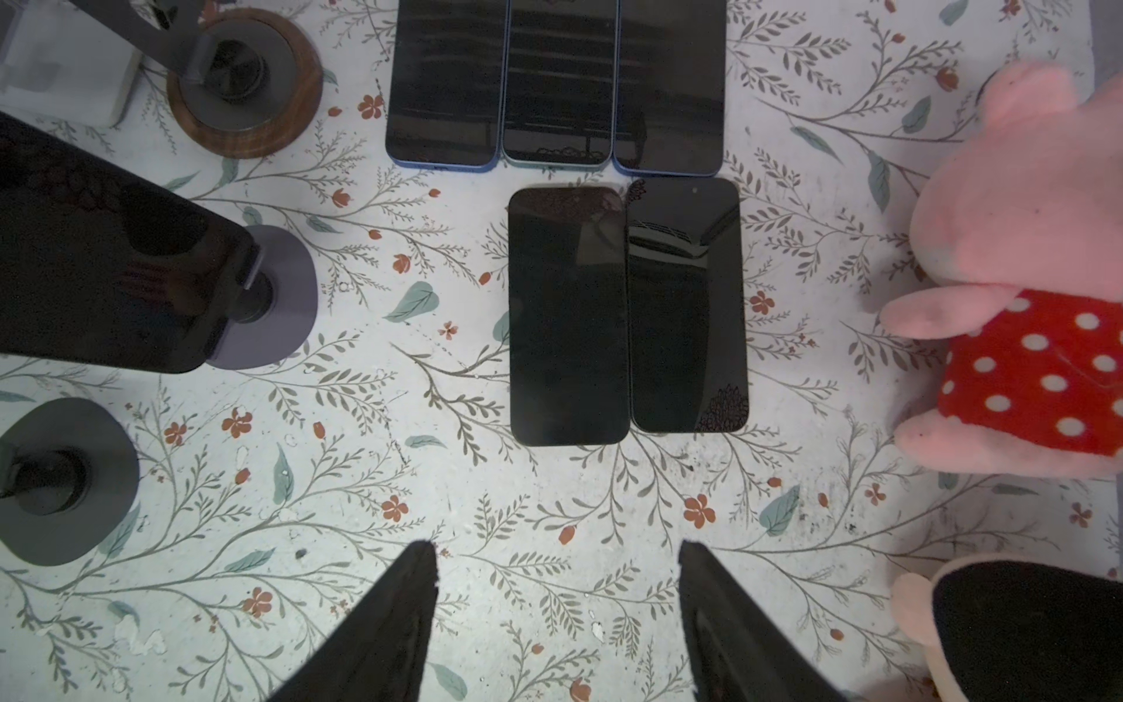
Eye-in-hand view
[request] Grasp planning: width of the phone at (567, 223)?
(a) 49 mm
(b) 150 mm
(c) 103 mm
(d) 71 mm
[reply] d
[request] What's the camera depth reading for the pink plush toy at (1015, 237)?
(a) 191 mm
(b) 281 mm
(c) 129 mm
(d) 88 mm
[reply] a
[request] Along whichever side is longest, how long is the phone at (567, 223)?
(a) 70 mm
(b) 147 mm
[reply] b
